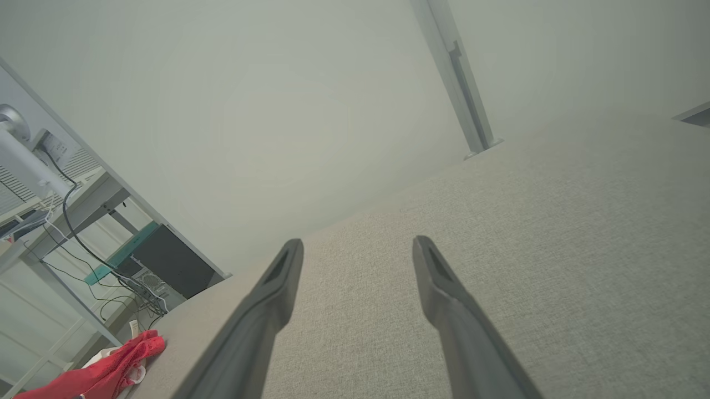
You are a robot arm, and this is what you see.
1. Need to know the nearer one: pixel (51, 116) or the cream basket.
I can't answer that: there isn't a cream basket in the photo.
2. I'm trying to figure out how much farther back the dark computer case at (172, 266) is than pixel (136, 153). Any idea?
About 886 millimeters.
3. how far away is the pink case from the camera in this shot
This image doesn't seem to have a pink case in it.
